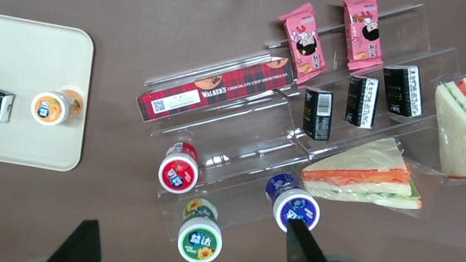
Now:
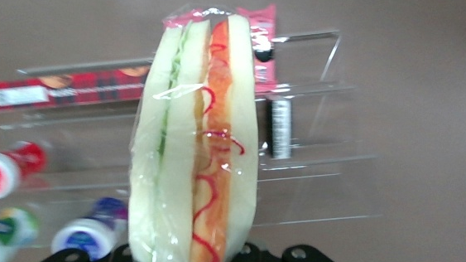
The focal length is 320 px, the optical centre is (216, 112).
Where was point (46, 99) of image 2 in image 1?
[199, 100]
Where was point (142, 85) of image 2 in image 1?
[285, 74]
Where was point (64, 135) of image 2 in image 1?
[188, 135]
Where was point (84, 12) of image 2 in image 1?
[193, 20]
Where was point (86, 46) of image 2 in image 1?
[199, 51]
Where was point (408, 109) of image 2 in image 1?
out of view
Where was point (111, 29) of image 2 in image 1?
[220, 32]
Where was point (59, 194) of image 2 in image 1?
hidden
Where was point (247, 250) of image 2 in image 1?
on the gripper
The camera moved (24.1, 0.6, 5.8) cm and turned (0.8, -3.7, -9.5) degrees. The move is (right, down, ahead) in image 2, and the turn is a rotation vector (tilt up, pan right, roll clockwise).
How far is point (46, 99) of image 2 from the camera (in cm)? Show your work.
Same point in image 1: (199, 100)
Lens distortion: small
Without the rotation = (199, 100) rotated by (-0.8, 3.7, 9.5) degrees = (221, 104)
Shift in x = 221 - 46 = 175 px
Pixels from centre = 221 - 216 = 5 px
Depth = (focal length * move right - pixels from centre * move ahead) / shift = (320 * 24.1 - 5 * 5.8) / 175 = (7712 - 29) / 175 = 7683 / 175 = 43.9 cm
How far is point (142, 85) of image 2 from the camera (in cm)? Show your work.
Same point in image 1: (285, 74)
Lens distortion: small
Without the rotation = (285, 74) rotated by (-0.8, 3.7, 9.5) degrees = (312, 92)
Shift in x = 312 - 142 = 170 px
Pixels from centre = 312 - 216 = 96 px
Depth = (focal length * move right - pixels from centre * move ahead) / shift = (320 * 24.1 - 96 * 5.8) / 170 = (7712 - 556.8) / 170 = 7155.2 / 170 = 42.1 cm
